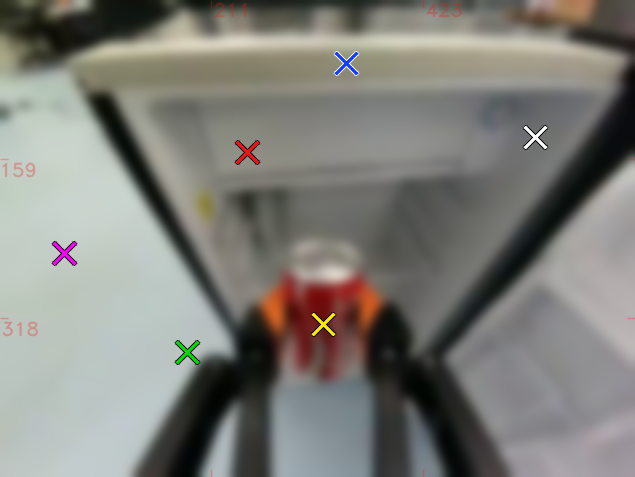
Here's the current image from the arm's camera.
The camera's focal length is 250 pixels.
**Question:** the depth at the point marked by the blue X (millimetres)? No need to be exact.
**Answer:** 183

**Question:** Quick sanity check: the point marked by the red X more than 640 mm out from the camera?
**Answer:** no

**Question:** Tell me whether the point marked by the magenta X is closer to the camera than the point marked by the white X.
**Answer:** no

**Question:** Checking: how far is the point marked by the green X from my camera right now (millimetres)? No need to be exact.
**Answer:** 809

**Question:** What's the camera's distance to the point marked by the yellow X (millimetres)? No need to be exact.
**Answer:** 173

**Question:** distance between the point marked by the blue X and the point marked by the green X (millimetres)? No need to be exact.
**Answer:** 916

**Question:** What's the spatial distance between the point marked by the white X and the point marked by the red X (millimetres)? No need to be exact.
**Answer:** 326

